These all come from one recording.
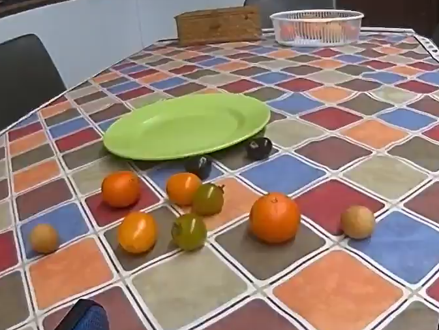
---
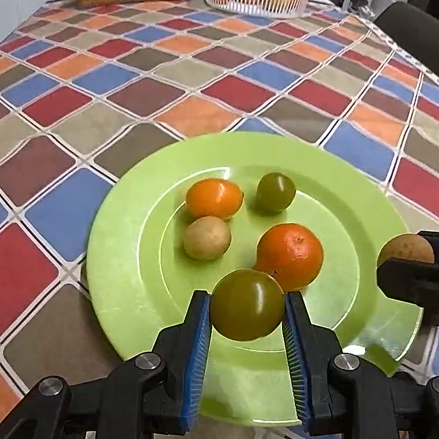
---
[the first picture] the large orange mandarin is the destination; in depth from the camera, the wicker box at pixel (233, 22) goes closer
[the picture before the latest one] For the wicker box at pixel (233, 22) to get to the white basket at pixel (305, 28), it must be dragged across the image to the right.
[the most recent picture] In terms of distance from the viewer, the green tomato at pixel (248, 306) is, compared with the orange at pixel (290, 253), closer.
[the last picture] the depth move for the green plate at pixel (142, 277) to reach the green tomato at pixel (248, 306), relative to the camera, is closer
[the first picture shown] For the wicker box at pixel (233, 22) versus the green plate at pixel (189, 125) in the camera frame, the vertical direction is up.
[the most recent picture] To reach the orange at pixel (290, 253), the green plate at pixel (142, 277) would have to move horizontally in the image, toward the right.
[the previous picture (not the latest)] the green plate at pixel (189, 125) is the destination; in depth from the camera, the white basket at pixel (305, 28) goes closer
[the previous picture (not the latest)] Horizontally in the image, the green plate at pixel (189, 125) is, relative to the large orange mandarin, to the left.
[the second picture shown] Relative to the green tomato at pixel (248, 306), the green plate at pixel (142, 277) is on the left in the image.
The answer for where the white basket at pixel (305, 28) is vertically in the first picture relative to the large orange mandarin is up.
